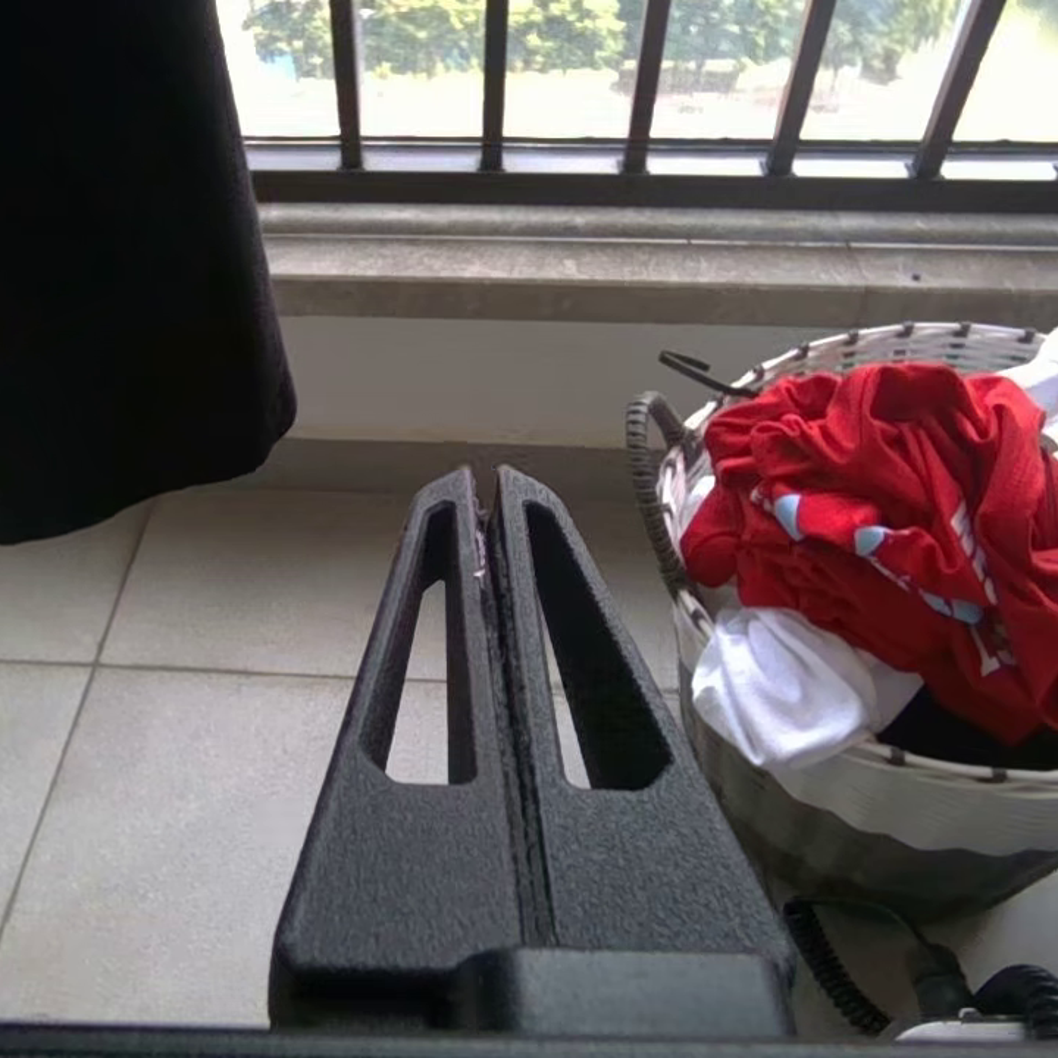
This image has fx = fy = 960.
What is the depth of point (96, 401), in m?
0.31
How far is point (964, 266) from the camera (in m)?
0.81
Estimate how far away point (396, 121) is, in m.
0.87
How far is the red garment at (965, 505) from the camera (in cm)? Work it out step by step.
Real span ≈ 14.7 cm
Edge pixels: (884, 660), (1025, 394)
Span in the image = √((1025 - 884)² + (660 - 394)²) = 301 px
Depth = focal length · real span / span in the image = 960 · 14.7 / 301 = 46.9 cm
